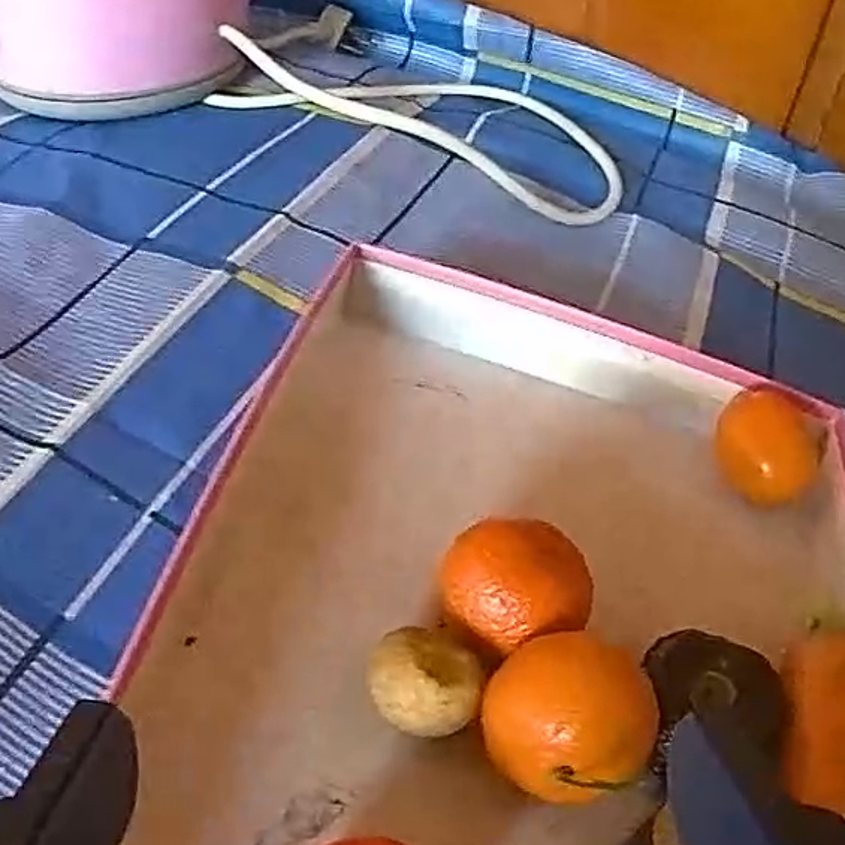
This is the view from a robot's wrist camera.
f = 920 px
If you cut the photo vertically between the tan round fruit at (419, 670) and the carrot, would the carrot be on the left-hand piece?
Answer: No.
Which side of the carrot, right or left from the camera's view, can a gripper come in from sideways with no risk of bumping the tan round fruit at (419, 670)?
Answer: Right.
